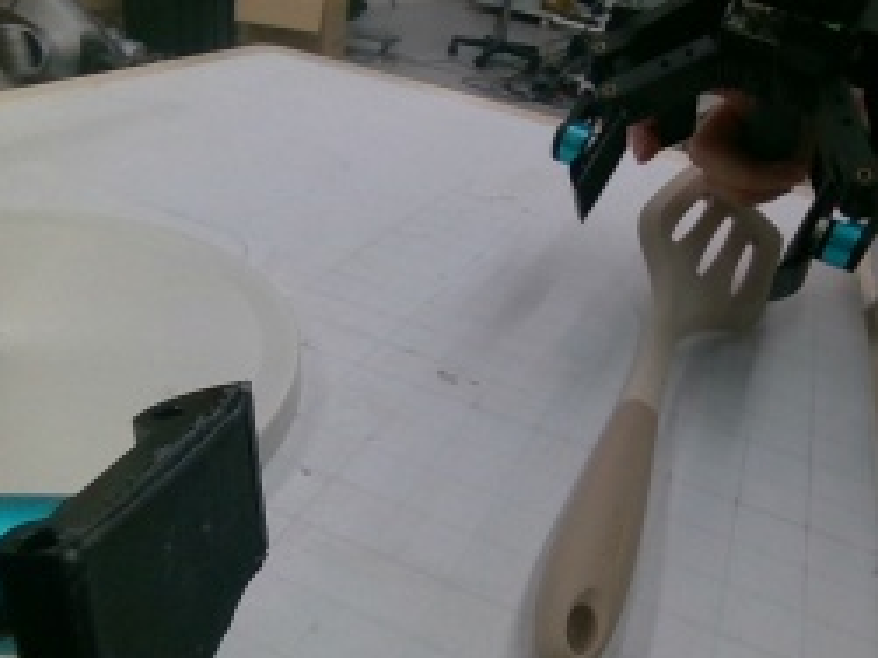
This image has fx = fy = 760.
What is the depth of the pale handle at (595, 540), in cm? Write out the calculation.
Actual span ≈ 2.2 cm
Endpoints: (558, 528), (635, 553)
Span in pixels = √((635 − 558)² + (553 − 528)²) = 81 px
Distance = focal length × actual span ÷ span in pixels = 760 × 2.2 ÷ 81 = 20.6 cm
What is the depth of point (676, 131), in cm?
30.8
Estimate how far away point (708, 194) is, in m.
0.368
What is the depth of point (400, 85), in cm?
63.2
